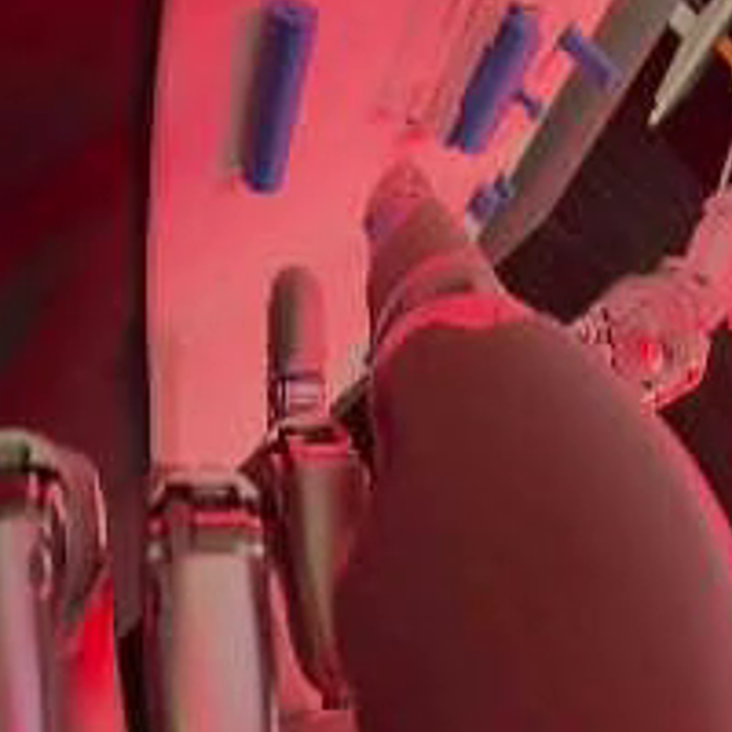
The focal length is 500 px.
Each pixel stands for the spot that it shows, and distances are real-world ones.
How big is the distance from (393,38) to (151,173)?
104mm

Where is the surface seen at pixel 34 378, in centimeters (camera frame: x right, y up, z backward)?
(-10.8, -0.2, -14.1)

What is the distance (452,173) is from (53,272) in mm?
250

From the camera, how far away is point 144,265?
0.157m

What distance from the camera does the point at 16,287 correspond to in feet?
0.387

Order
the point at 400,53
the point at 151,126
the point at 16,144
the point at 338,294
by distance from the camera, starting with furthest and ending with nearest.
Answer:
the point at 338,294
the point at 400,53
the point at 151,126
the point at 16,144

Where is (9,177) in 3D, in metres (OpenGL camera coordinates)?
(-0.085, 0.037, -0.099)

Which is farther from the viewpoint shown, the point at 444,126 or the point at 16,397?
the point at 444,126

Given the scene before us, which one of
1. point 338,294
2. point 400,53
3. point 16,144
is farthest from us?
point 338,294

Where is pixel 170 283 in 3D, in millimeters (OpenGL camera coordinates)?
(-69, 24, -168)

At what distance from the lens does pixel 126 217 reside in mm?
139

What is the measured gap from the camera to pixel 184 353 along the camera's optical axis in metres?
0.204

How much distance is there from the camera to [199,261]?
0.572ft

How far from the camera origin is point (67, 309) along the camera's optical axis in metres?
0.139

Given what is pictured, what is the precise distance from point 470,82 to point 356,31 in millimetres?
76

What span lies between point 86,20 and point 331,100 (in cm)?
9.9

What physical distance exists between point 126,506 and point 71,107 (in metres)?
0.177

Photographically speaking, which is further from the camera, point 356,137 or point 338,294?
point 338,294

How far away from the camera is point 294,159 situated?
0.596 feet

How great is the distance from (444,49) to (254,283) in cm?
11.4

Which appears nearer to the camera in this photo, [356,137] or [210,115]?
[210,115]

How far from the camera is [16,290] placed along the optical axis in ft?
0.389

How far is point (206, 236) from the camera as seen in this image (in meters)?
0.169
